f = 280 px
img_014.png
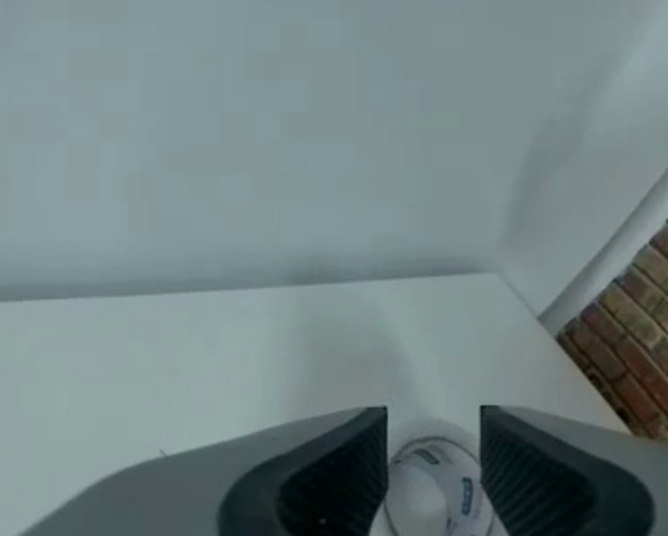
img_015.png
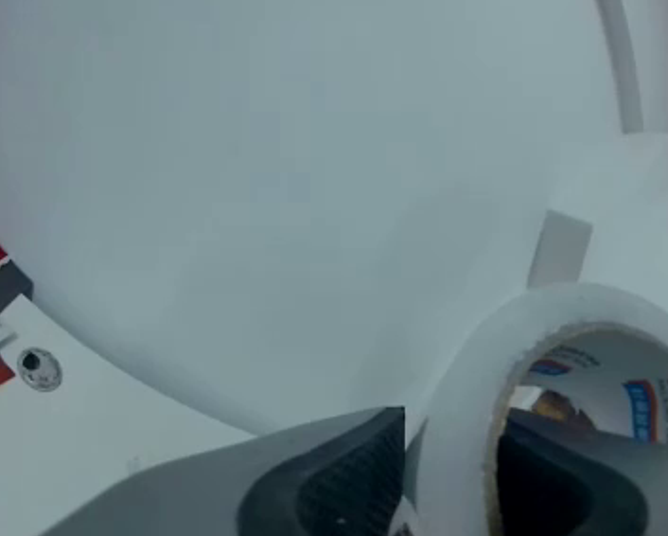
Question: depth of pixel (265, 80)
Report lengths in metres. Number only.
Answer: 0.42

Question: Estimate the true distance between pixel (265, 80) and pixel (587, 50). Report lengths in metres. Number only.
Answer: 0.85

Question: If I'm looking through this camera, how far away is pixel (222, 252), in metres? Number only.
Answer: 0.50

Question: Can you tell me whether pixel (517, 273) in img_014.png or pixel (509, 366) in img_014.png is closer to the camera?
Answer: pixel (509, 366) in img_014.png

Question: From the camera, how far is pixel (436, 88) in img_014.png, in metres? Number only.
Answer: 0.25

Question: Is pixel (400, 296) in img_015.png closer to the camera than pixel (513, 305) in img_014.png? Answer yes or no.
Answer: No

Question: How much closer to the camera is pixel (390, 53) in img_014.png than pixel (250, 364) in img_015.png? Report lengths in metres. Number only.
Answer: 0.37

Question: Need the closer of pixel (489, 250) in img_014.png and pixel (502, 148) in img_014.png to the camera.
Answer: pixel (502, 148) in img_014.png

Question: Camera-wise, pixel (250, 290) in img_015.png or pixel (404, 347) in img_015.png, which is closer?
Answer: pixel (250, 290) in img_015.png

